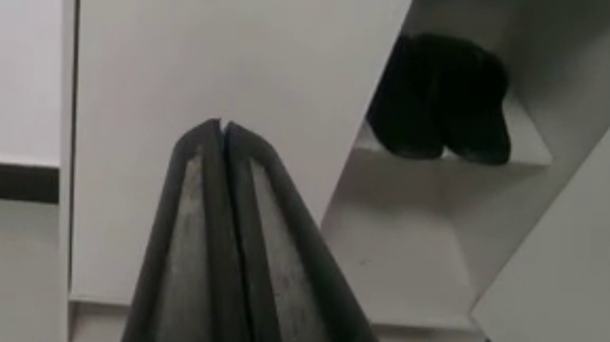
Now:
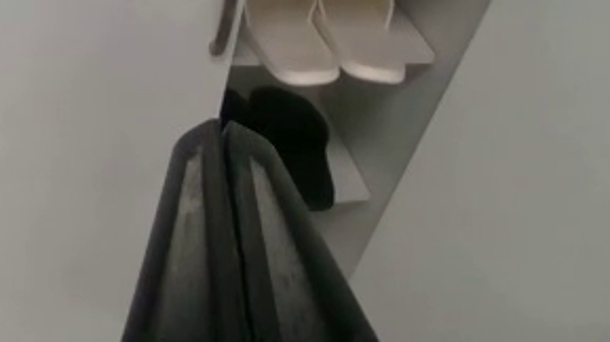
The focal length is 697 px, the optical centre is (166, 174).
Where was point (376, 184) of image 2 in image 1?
[561, 150]
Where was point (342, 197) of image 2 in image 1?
[520, 156]
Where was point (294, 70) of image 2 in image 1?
out of view
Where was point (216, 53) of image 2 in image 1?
out of view
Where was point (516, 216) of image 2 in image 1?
out of view
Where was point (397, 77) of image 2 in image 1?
out of view
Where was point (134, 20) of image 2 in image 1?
out of view
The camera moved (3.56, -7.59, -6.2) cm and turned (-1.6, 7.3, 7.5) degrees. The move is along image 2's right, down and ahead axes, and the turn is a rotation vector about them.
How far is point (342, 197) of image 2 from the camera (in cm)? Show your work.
In image 1: (520, 156)
Lens distortion: small
With the camera's turn undone = (520, 156) rotated by (1.6, -7.3, -7.5) degrees = (409, 100)
Parallax in y = 100 − 197 = -97 px
Pixels from centre = 100 − 174 = -74 px
Depth = (focal length × move down − pixels from centre × move ahead) ÷ parallax = (697 × (-7.59) − (-74) × (-6.2)) ÷ (-97) = (-5290.23 − 458.8) ÷ (-97) = -5749.03 ÷ (-97) = 59.3 cm
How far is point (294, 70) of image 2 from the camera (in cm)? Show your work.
In image 1: out of view, so can't triangulate
Estimated depth ≈ 44.5 cm
